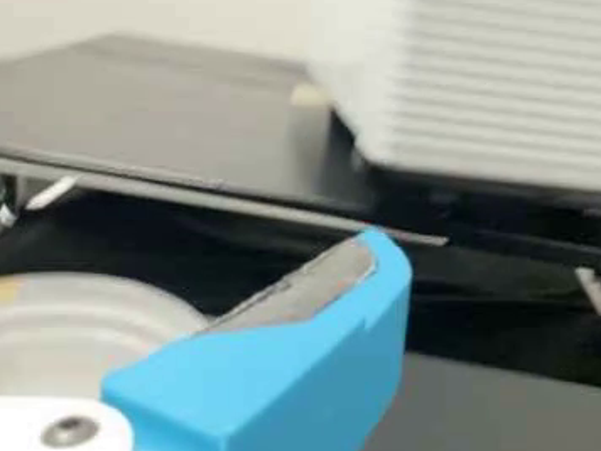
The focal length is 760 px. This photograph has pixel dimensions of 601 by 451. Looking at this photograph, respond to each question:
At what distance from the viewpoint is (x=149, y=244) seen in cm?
80.6

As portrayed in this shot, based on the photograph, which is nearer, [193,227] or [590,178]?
[590,178]

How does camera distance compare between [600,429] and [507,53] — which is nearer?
[600,429]

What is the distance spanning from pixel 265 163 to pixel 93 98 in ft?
0.664

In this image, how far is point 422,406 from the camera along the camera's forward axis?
0.858 feet

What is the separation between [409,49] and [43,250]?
537mm

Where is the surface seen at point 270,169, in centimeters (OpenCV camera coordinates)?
(-1.9, -3.6, 48.8)

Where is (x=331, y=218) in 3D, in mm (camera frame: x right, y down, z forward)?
(18, -4, 437)

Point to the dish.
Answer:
[24, 326]

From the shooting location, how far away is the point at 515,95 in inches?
13.67

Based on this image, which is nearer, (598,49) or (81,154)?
(598,49)

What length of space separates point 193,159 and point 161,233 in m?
0.357

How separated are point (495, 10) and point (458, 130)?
2.23 inches

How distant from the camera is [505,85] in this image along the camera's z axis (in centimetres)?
34.5

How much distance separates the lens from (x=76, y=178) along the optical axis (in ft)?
1.456

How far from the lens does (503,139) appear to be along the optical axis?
35.5cm

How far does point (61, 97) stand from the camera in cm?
60.7

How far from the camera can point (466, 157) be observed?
357mm
